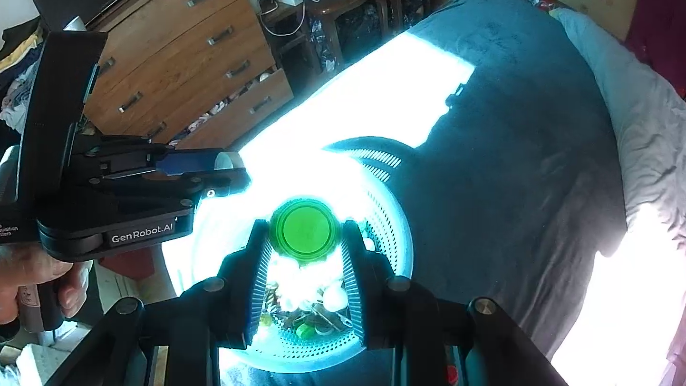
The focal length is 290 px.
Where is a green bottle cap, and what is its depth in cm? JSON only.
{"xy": [305, 230], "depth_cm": 11.1}
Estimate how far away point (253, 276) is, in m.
0.08
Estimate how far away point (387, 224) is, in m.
0.43
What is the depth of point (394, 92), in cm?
68.1
